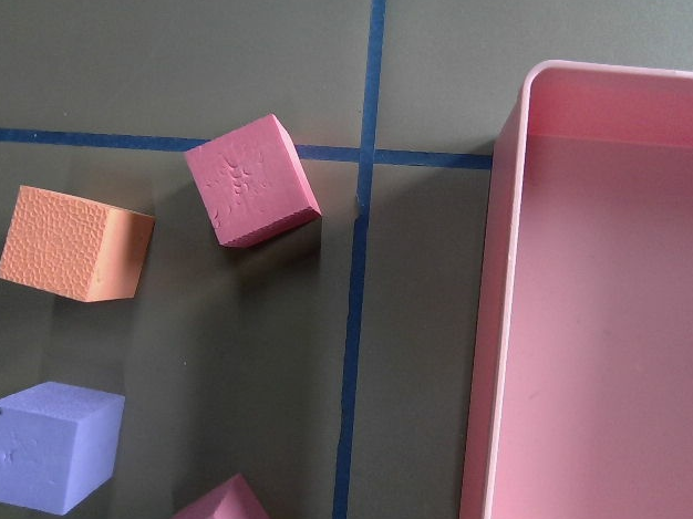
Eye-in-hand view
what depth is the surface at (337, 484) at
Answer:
About 0.361 m
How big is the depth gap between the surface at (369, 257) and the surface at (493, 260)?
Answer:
About 0.056 m
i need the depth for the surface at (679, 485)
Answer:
About 0.342 m
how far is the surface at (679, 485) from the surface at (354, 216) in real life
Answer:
About 0.285 m
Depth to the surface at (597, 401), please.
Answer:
About 0.347 m
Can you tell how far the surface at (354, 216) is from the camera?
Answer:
About 0.362 m
